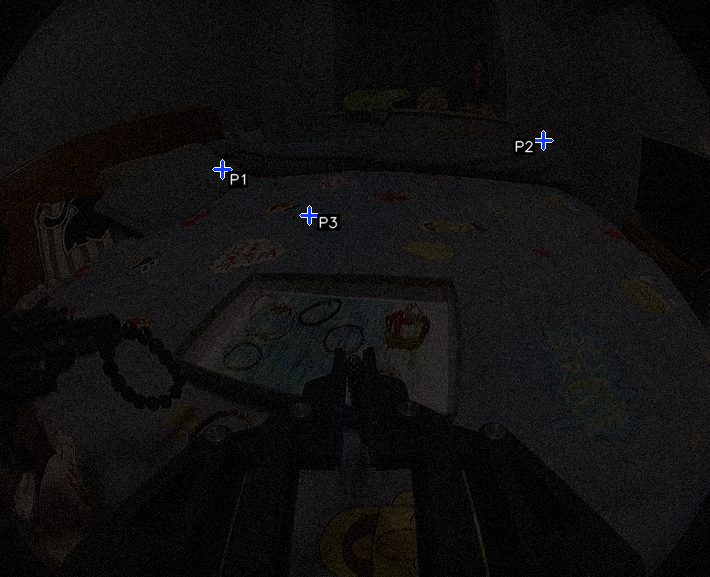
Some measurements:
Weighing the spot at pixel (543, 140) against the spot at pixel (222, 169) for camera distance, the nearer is the spot at pixel (222, 169).
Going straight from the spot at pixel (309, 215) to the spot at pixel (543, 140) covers 2245 mm.
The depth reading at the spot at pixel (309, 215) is 701 mm.
